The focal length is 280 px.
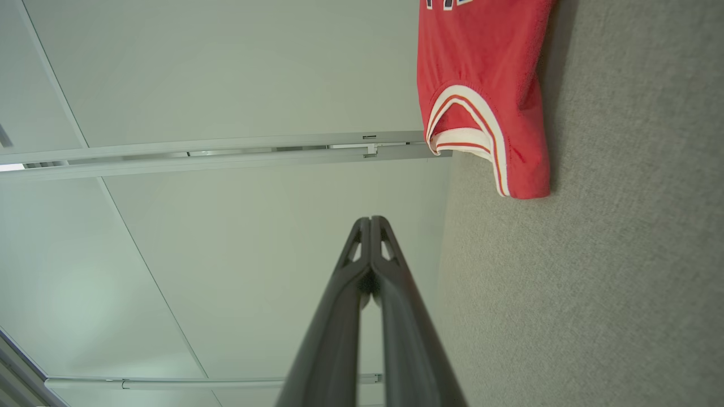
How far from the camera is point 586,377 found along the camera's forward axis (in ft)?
0.488

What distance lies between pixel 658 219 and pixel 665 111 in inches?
1.65

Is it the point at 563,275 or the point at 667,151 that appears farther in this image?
the point at 563,275

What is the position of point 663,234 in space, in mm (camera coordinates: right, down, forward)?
(120, 13, 105)

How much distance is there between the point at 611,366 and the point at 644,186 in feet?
0.301

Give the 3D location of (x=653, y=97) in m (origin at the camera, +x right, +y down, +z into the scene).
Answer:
(0.114, -0.041, 0.103)

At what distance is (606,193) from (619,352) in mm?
78

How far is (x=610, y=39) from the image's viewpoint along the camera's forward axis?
117 mm

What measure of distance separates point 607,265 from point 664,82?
83 mm

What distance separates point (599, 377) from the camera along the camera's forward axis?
140mm

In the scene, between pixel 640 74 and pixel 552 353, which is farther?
pixel 552 353

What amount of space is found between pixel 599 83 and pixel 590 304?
111 millimetres

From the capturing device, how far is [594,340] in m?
0.142

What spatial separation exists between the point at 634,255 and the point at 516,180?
72 millimetres

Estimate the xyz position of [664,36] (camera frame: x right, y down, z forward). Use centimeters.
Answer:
(11.3, -6.2, 9.6)

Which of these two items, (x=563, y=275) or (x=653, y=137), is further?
(x=563, y=275)

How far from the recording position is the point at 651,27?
10.0 cm

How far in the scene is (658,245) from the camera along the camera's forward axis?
0.107 m

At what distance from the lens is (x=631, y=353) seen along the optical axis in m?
0.122

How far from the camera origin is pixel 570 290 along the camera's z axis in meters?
0.154

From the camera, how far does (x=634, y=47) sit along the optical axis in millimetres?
108
